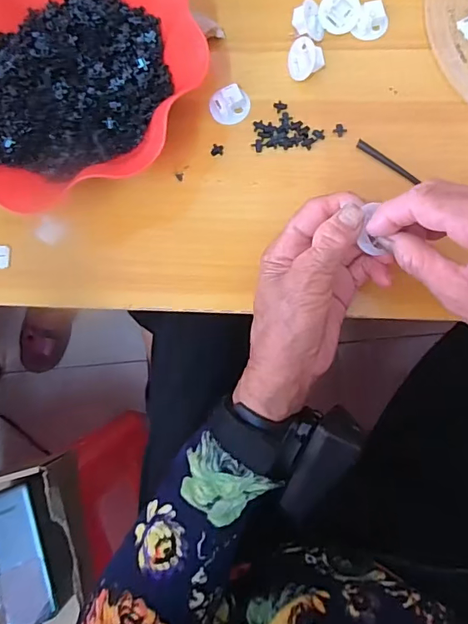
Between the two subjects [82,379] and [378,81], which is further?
[82,379]

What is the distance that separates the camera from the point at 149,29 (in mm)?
330

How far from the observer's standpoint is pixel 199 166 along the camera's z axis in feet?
1.153

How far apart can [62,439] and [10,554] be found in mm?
287

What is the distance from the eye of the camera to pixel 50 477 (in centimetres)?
50.3

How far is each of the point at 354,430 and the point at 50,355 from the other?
24.87 inches

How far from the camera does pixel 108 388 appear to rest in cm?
84.7

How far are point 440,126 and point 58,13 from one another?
0.310 meters

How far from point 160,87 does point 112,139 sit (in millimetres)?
54

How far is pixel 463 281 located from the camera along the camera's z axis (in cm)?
23.8

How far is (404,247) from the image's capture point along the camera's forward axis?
0.863 feet

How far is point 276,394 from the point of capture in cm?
29.3

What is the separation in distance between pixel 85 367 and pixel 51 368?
0.052m

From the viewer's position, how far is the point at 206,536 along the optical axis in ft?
1.022

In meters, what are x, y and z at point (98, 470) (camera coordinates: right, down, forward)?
(-0.185, 0.202, 0.710)

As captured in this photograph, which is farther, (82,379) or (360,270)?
(82,379)

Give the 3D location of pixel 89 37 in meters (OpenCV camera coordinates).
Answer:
(-0.114, -0.219, 0.333)

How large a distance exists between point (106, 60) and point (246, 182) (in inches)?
5.90

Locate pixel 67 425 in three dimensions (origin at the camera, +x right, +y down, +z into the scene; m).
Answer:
(-0.260, 0.162, 0.800)

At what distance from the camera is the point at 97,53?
33.9 cm
